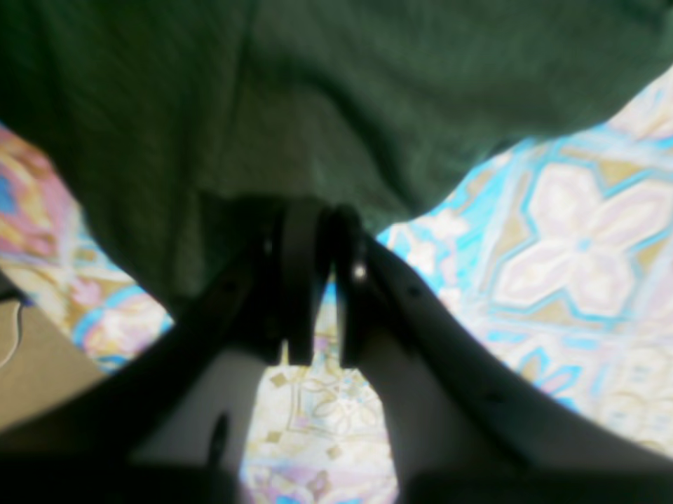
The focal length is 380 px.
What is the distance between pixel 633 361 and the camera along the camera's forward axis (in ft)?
0.684

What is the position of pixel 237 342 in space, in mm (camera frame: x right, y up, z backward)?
(-19, -18, -73)

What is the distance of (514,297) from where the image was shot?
0.619 feet

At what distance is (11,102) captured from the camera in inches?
5.18

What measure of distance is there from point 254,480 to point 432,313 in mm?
175

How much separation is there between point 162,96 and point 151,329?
9.9 cm

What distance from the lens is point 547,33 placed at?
0.141 meters

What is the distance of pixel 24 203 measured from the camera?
0.479 ft

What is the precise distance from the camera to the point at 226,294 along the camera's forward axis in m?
0.080

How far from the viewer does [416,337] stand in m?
0.069

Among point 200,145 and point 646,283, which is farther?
point 646,283

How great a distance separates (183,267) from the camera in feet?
0.473

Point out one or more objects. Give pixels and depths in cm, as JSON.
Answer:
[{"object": "T-shirt", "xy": [303, 105], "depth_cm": 13.6}]

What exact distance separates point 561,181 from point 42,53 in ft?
0.689

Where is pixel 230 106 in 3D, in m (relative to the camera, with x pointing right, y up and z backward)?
(-0.037, 0.051, -0.131)

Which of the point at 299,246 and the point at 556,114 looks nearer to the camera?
the point at 299,246

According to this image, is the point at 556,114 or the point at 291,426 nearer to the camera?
the point at 556,114

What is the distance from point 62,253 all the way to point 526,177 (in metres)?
0.200
